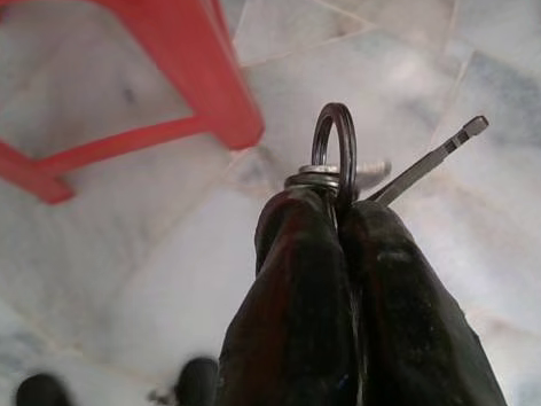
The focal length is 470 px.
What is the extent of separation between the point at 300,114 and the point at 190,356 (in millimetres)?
378

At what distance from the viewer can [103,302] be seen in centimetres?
66.9

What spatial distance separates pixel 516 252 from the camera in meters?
0.65

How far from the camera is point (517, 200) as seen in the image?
0.66 meters

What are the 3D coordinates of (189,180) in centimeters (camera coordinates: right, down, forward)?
(-11.7, -3.4, 68.2)

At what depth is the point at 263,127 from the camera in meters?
0.68

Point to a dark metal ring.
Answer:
(339, 166)

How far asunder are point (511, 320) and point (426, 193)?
216mm

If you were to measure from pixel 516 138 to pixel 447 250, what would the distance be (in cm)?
20.1

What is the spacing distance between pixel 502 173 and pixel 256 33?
0.43m

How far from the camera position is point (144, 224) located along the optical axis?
0.68 m

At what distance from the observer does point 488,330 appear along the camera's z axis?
2.090ft

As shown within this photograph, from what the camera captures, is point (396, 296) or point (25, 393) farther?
point (25, 393)

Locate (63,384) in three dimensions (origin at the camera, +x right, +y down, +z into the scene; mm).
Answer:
(-282, 247, 658)

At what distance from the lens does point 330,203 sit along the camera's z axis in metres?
0.09

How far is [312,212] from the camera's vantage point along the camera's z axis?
0.265 feet

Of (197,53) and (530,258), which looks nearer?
(197,53)
